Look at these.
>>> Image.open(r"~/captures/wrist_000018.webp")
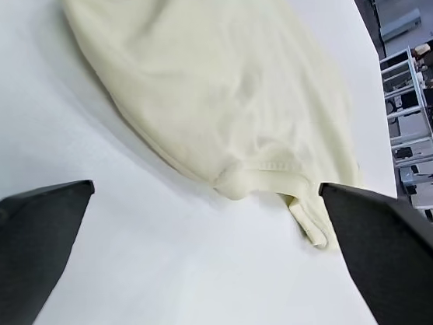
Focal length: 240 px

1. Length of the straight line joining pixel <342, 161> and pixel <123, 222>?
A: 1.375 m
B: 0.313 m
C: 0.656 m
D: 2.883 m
B: 0.313 m
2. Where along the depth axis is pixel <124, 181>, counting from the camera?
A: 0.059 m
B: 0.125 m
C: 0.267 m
B: 0.125 m
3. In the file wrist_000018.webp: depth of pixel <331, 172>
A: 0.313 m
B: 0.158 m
A: 0.313 m
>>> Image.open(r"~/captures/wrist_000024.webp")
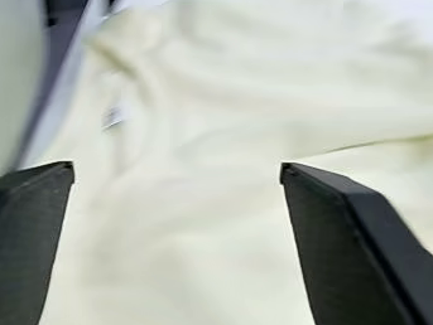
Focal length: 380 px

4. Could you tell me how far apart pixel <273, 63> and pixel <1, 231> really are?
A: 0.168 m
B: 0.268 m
B: 0.268 m
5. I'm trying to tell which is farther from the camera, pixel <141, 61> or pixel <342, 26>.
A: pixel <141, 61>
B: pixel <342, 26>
B: pixel <342, 26>
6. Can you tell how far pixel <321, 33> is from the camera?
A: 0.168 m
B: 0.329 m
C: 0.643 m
B: 0.329 m
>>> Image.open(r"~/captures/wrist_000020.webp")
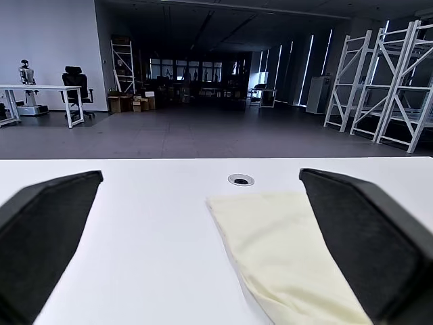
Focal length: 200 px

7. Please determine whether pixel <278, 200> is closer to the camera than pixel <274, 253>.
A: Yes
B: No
B: No
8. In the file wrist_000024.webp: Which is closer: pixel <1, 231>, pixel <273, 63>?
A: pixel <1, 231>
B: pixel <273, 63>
A: pixel <1, 231>
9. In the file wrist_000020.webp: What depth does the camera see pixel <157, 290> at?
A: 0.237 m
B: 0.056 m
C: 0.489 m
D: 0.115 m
A: 0.237 m
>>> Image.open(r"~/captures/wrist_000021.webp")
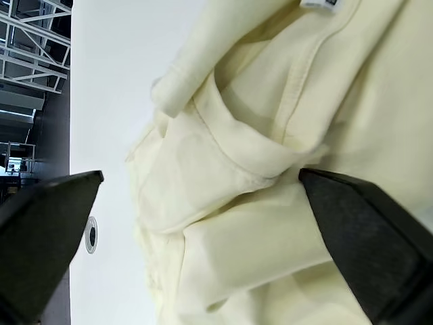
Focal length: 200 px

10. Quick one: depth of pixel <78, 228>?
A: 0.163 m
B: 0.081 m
B: 0.081 m
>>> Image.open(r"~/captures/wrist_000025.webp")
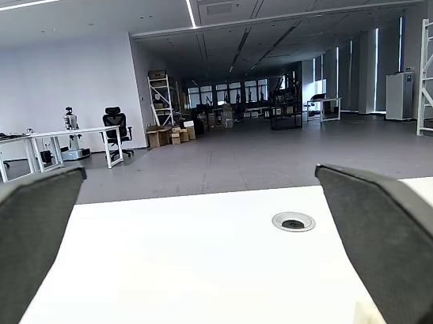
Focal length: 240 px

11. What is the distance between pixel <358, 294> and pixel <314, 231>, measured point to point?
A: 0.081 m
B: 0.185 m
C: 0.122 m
C: 0.122 m
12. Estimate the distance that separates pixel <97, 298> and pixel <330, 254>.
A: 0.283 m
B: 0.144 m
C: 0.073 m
A: 0.283 m
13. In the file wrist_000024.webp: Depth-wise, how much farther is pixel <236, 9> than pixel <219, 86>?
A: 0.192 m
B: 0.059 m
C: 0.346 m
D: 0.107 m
B: 0.059 m
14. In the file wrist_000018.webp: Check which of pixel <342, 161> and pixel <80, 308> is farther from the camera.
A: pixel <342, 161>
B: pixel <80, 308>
A: pixel <342, 161>
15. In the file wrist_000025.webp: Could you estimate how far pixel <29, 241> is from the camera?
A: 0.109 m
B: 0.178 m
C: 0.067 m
C: 0.067 m
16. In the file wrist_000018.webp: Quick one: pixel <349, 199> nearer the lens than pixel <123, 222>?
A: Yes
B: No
A: Yes
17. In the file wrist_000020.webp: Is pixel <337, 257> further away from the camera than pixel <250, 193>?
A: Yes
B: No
B: No
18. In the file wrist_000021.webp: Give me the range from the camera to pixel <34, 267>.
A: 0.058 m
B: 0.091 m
A: 0.058 m
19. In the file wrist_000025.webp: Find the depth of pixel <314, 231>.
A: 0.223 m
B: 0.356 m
B: 0.356 m
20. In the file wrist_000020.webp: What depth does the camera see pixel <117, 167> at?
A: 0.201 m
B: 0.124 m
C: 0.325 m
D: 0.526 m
D: 0.526 m
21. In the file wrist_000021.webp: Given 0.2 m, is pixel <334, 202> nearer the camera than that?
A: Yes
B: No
A: Yes
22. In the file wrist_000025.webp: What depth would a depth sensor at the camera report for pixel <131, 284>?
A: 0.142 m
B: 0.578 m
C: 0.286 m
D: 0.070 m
C: 0.286 m
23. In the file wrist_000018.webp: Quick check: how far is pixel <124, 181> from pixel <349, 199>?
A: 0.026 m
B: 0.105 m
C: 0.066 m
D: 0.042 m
B: 0.105 m
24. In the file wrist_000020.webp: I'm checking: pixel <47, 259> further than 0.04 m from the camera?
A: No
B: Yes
B: Yes
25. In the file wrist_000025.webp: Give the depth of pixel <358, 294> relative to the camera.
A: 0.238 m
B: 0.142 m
A: 0.238 m
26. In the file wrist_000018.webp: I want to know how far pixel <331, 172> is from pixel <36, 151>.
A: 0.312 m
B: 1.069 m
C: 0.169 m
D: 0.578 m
A: 0.312 m
